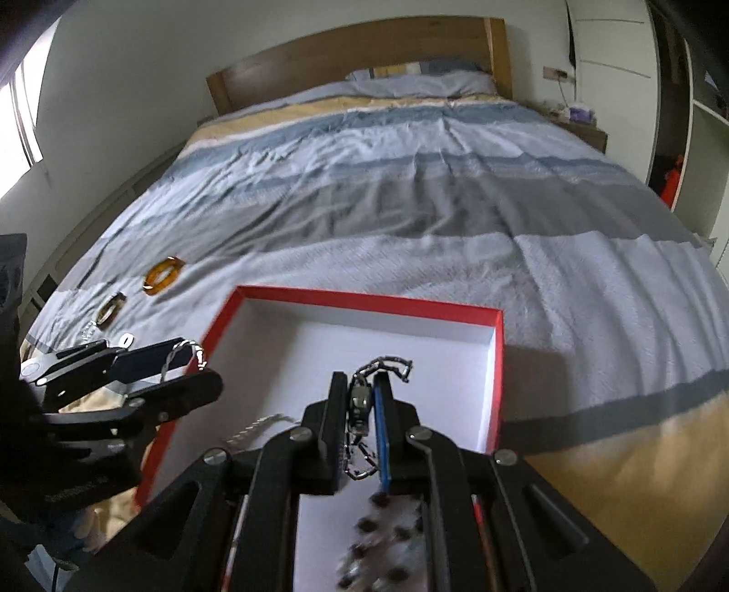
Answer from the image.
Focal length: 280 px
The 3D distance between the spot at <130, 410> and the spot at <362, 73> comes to 1687 millimetres.
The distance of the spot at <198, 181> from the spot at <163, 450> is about 814 millimetres.
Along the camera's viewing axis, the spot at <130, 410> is 79 millimetres out.
